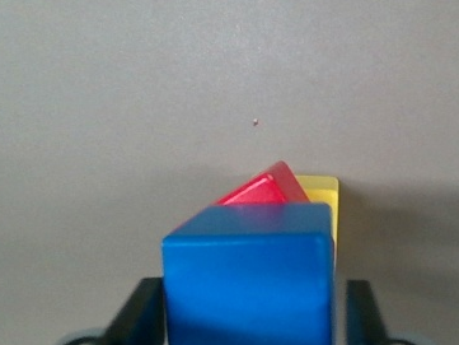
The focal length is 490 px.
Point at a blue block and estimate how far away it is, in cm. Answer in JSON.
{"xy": [252, 303], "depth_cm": 14.3}
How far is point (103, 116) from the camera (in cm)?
30.1
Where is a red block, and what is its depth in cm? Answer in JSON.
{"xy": [265, 189], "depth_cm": 19.6}
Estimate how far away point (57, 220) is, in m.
0.306
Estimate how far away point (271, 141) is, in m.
0.291
